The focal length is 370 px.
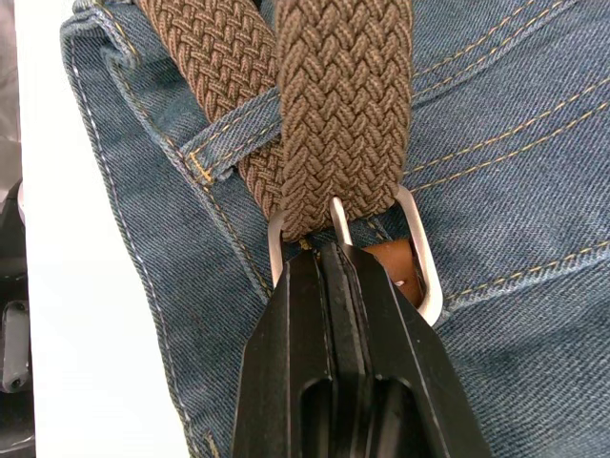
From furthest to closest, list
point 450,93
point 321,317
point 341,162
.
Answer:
point 450,93
point 341,162
point 321,317

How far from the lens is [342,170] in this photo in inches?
3.42

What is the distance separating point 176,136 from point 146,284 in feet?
0.149

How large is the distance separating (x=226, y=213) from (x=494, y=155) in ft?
0.243

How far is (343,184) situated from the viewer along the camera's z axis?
89 millimetres

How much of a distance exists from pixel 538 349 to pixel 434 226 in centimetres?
3.7

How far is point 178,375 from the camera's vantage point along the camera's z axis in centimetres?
10.1

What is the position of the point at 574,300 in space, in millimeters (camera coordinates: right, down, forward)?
(62, 17, 85)

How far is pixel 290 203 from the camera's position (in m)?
0.090

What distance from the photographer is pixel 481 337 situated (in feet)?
0.289

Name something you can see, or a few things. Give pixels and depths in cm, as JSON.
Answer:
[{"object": "silver rectangular buckle", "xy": [423, 262], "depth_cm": 8.7}]

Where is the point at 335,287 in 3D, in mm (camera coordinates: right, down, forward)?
(6, 12, 71)

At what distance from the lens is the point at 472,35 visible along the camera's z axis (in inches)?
4.47

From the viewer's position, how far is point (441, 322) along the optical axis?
0.090m

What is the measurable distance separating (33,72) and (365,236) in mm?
193

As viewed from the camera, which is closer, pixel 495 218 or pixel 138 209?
pixel 495 218

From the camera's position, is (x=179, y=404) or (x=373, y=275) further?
(x=179, y=404)

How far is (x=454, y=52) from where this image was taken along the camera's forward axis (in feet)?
0.369
